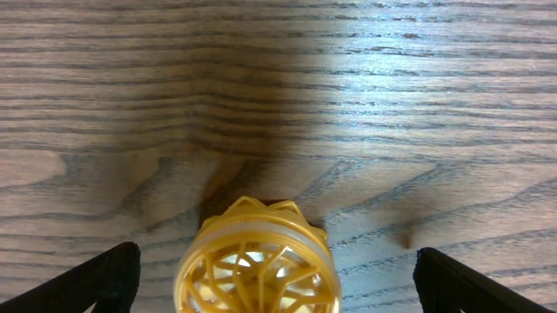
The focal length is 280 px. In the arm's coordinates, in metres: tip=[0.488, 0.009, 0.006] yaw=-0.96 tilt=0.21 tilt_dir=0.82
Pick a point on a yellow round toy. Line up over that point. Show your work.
Yellow round toy: pixel (256, 266)
Spot straight below the gripper: (276, 257)
Offset right in the image ≈ -0.005 m
Offset up in the image ≈ 0.006 m, after correcting for the viewing angle (in raw pixels, the point is below the landing spot)
Image right, in the arm's axes = (cos(yaw), sin(yaw)) = (cos(-0.96), sin(-0.96)) = (0.574, -0.819)
Image up, in the arm's axes = (-sin(yaw), cos(yaw)) = (0.819, 0.574)
Move = offset right × image right + offset up × image up = -0.005 × (0.574, -0.819) + 0.006 × (0.819, 0.574) = (0.002, 0.008) m
Target = tip + move = (0.488, 0.009) + (0.002, 0.008) = (0.490, 0.017) m
Distance to move = √(0.002² + 0.008²) = 0.008 m
Lined up already (within 0.02 m)? 0.008 < 0.02, so yes
